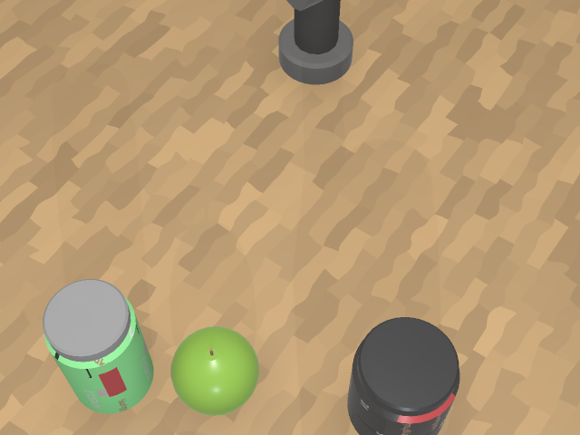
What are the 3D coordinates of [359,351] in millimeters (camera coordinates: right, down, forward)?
(57, 109, 698)

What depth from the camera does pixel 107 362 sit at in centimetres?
68.4

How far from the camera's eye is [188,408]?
30.72 inches

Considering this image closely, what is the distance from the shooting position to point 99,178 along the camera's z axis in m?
0.918

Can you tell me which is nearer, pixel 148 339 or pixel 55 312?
pixel 55 312

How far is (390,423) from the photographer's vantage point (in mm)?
692

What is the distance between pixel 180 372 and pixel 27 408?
0.522 ft

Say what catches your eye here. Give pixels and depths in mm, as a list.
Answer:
- jar (402, 379): 683 mm

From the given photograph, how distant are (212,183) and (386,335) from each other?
0.298 m

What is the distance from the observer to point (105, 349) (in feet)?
2.203

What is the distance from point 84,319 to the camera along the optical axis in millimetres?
683

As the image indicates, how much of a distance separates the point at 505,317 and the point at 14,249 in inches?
19.53

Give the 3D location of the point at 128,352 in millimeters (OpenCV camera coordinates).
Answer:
(-133, 111, 699)

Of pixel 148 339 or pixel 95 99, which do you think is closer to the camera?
pixel 148 339

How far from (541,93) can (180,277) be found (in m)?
0.464

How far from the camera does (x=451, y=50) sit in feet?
3.330

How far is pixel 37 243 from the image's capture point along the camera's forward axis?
0.875 m

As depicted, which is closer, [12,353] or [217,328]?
[217,328]
